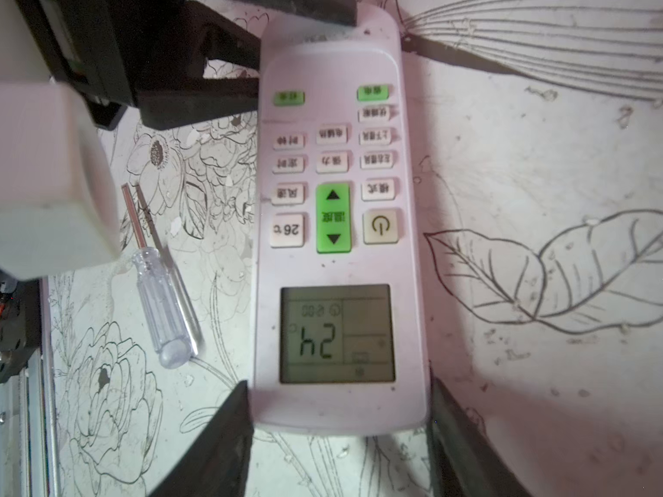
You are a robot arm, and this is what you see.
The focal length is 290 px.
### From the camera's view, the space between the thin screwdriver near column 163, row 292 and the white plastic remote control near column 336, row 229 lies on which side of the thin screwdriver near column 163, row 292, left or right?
Right

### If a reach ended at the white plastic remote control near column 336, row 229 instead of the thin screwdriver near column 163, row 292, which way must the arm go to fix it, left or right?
Left

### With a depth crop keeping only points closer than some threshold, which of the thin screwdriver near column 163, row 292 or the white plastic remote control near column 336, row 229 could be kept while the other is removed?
The white plastic remote control

